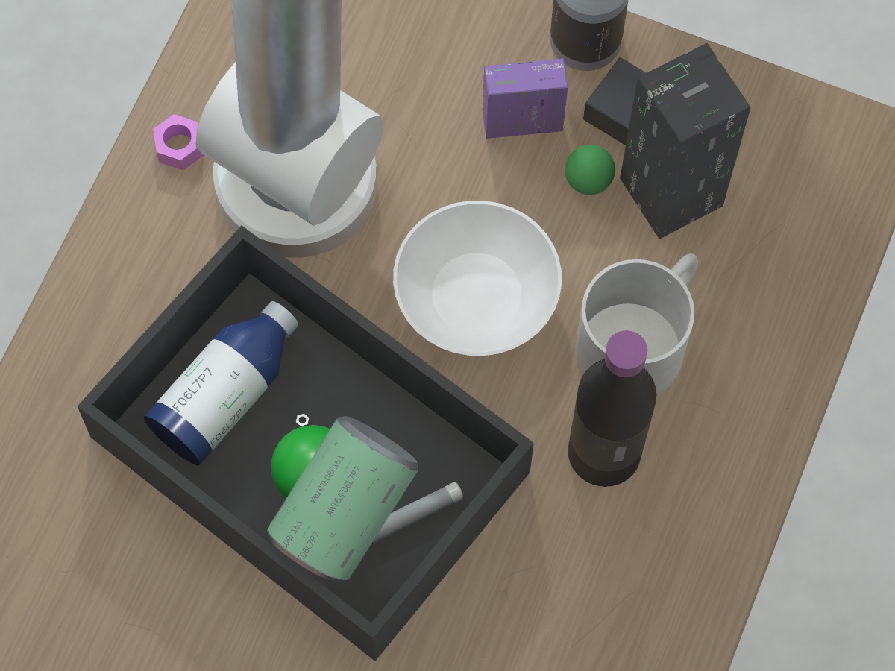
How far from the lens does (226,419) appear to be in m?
1.832

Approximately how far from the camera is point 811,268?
1.934 m

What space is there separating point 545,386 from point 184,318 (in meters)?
0.302

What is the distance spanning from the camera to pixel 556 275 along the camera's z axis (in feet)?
6.196

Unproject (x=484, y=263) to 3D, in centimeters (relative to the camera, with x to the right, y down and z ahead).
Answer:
(3.1, -6.1, 192.9)

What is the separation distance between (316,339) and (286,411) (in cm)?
6.8

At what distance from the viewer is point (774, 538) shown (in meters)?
1.847

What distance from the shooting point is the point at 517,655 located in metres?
1.810

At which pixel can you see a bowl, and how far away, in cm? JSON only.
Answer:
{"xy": [477, 278], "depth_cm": 192.4}

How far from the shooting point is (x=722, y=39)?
3023 millimetres

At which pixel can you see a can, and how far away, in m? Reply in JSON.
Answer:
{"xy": [342, 499], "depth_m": 1.730}

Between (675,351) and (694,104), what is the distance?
0.638 ft

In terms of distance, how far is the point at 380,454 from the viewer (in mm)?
1727

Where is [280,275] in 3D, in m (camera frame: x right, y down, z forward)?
(-0.137, -0.049, 1.870)

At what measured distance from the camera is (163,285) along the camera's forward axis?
1924 millimetres

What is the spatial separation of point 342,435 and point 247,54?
0.968 feet

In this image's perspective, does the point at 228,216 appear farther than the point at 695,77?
Yes

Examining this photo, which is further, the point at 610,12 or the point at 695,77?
the point at 610,12
